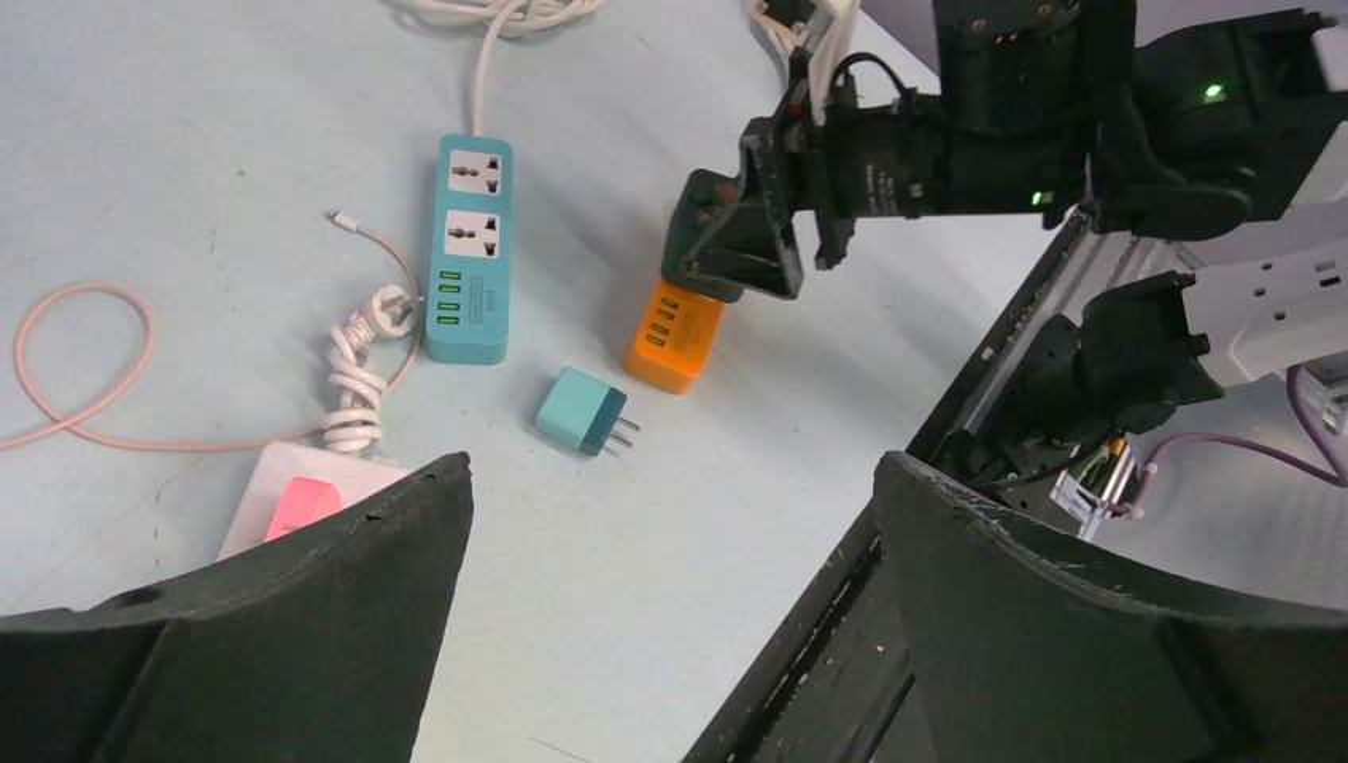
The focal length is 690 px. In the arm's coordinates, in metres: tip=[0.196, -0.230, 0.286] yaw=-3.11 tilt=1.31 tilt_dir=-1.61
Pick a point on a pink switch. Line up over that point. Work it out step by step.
Pink switch: pixel (310, 499)
Going straight down, the gripper lands at: (542, 611)
Gap right in the image ≈ -0.114 m
Gap up in the image ≈ 0.035 m
Image right, in the arm's axes = (cos(yaw), sin(yaw)) = (cos(-3.11), sin(-3.11)) = (-1.000, -0.032)
Image up, in the arm's axes = (-sin(yaw), cos(yaw)) = (0.032, -1.000)
Move = gap right × image right + gap up × image up = -0.114 × (-1.000, -0.032) + 0.035 × (0.032, -1.000) = (0.115, -0.031) m
Goal = tip + move = (0.196, -0.230) + (0.115, -0.031) = (0.311, -0.261) m
Distance to move = √(0.115² + (-0.031)²) = 0.119 m
Lined up already (within 0.02 m)? 0.119 ≥ 0.02, so no
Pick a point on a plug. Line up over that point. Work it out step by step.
Plug: pixel (577, 417)
Going straight down, the gripper lands at: (542, 611)
Gap right in the image ≈ 0.010 m
Gap up in the image ≈ 0.111 m
Image right, in the arm's axes = (cos(yaw), sin(yaw)) = (cos(-3.11), sin(-3.11)) = (-1.000, -0.032)
Image up, in the arm's axes = (-sin(yaw), cos(yaw)) = (0.032, -1.000)
Move = gap right × image right + gap up × image up = 0.010 × (-1.000, -0.032) + 0.111 × (0.032, -1.000) = (-0.006, -0.111) m
Goal = tip + move = (0.196, -0.230) + (-0.006, -0.111) = (0.190, -0.341) m
Distance to move = √((-0.006)² + (-0.111)²) = 0.111 m
Lined up already (within 0.02 m)? 0.111 ≥ 0.02, so no
